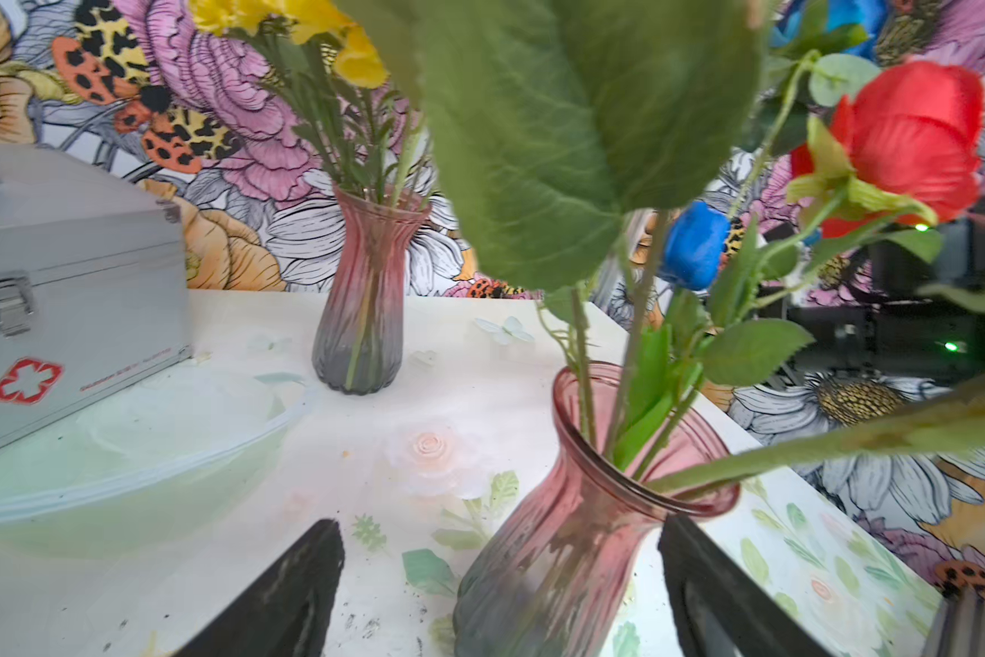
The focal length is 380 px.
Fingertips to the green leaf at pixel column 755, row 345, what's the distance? 15.2 centimeters
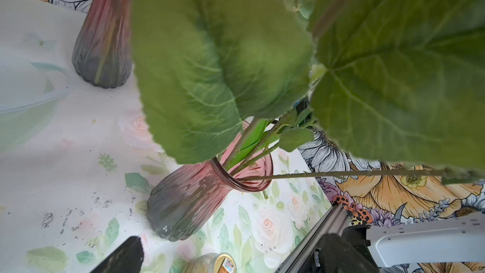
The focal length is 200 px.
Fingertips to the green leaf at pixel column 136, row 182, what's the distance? 31.1 centimeters
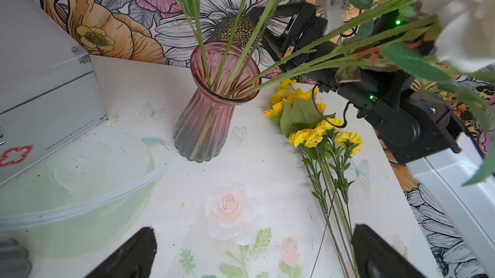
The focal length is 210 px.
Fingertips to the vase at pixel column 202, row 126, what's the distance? 25.1 centimeters
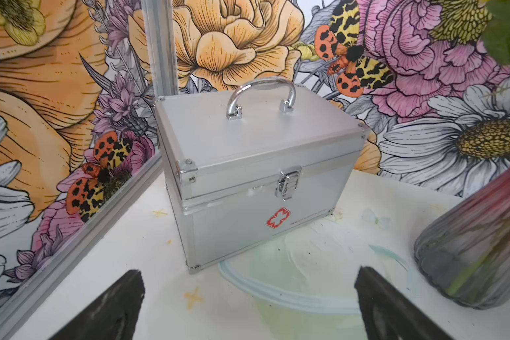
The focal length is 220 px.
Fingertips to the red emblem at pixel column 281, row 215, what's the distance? 21.1 centimeters
